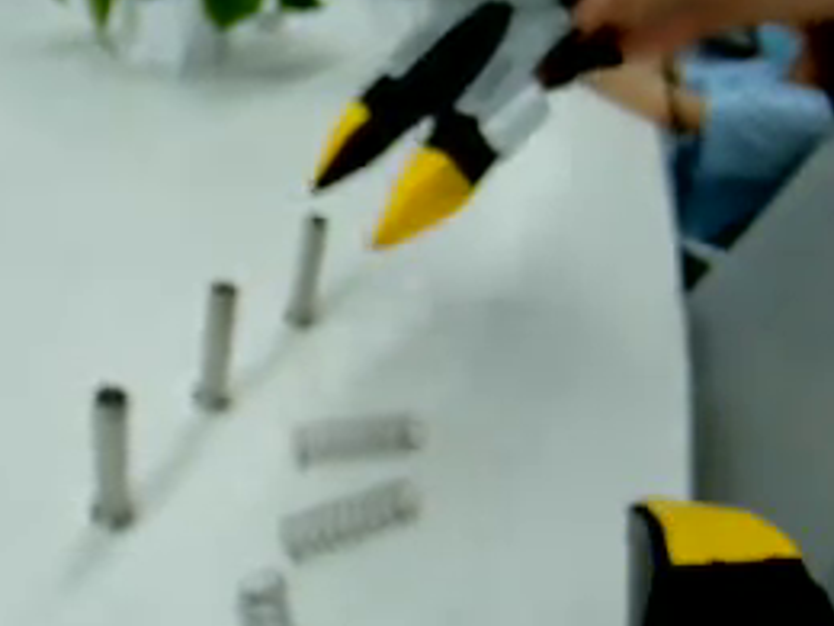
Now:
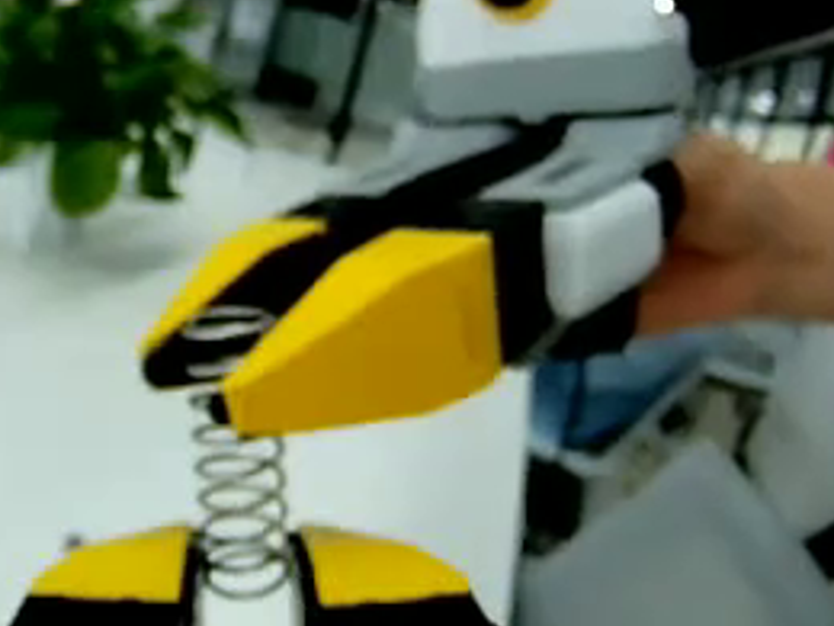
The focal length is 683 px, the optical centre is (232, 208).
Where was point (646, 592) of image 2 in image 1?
[807, 278]
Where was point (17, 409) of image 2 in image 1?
[212, 177]
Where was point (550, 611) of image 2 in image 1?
[722, 316]
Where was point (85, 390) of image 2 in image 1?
[269, 160]
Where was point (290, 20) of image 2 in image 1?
out of view
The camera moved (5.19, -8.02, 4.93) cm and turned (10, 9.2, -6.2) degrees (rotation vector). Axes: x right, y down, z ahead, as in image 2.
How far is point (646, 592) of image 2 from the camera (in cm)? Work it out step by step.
Same point in image 1: (807, 278)
Lens distortion: too large to triangulate
Estimated depth ≈ 27.8 cm
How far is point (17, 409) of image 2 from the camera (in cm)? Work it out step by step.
Same point in image 1: (212, 177)
Lens distortion: too large to triangulate
Estimated depth ≈ 44.2 cm
